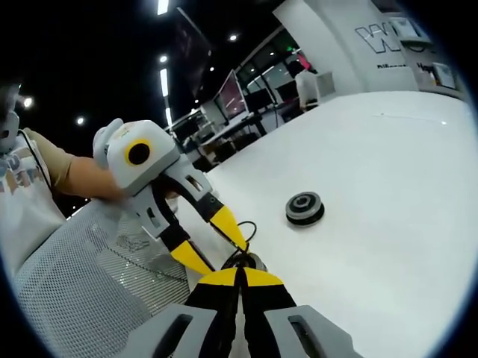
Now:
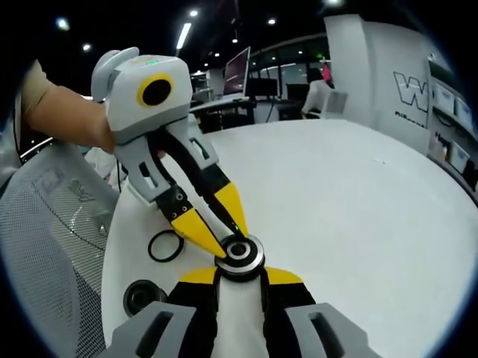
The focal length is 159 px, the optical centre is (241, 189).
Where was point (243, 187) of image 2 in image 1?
[285, 174]
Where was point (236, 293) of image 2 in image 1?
[316, 234]
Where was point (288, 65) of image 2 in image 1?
[268, 70]
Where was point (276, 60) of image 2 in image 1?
[256, 70]
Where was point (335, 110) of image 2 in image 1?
[328, 92]
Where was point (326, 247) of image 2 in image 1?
[362, 183]
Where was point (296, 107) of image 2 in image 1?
[294, 106]
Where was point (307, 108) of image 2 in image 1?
[303, 102]
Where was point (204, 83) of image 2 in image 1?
[203, 119]
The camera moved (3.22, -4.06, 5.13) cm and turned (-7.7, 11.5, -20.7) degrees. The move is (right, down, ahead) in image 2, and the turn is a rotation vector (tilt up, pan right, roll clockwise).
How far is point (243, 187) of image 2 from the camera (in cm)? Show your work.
Same point in image 1: (285, 174)
Lens distortion: small
With the camera's turn undone = (285, 174) rotated by (7.7, -11.5, 20.7) degrees = (259, 164)
Parallax in y = 164 − 187 = -23 px
Pixels from centre = 164 − 189 = -25 px
Depth = (focal length × move down − pixels from centre × move ahead) / parallax = (159 × (-4.06) − (-25) × 5.13) / (-23) = (-645.54 − (-128.25)) / (-23) = -517.29 / (-23) = 22.5 cm
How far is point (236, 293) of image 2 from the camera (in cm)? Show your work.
Same point in image 1: (316, 234)
Lens distortion: too large to triangulate
Estimated depth ≈ 10.9 cm
